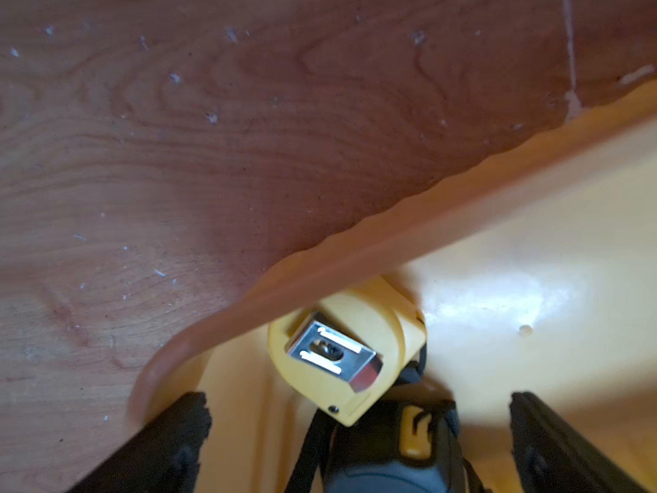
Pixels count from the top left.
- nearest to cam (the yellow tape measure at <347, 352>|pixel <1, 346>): yellow tape measure at <347, 352>
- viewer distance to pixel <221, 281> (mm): 147
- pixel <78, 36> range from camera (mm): 117
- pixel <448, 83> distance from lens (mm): 100
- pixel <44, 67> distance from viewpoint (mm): 123
